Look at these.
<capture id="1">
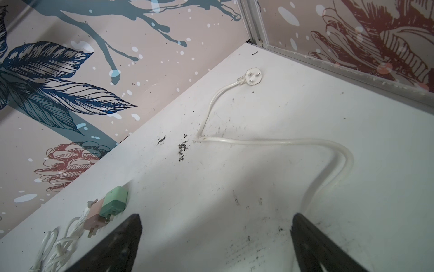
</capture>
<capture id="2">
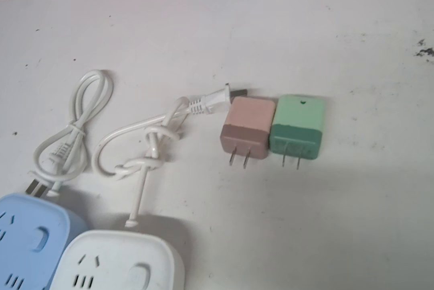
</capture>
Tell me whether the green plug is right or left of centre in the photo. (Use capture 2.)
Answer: right
